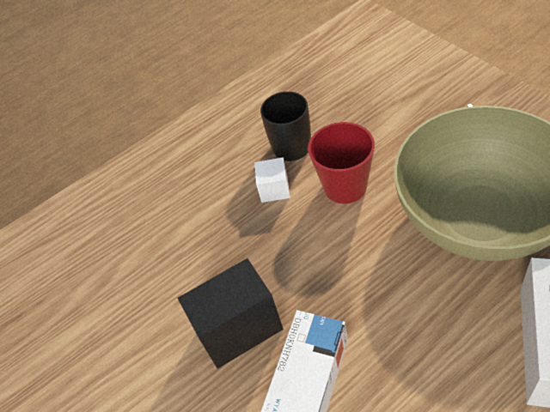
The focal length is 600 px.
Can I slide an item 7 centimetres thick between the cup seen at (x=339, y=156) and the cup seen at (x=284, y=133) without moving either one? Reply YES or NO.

NO.

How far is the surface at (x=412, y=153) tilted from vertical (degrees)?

18

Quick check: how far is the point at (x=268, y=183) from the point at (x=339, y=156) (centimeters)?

10

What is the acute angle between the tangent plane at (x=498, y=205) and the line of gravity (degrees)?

90

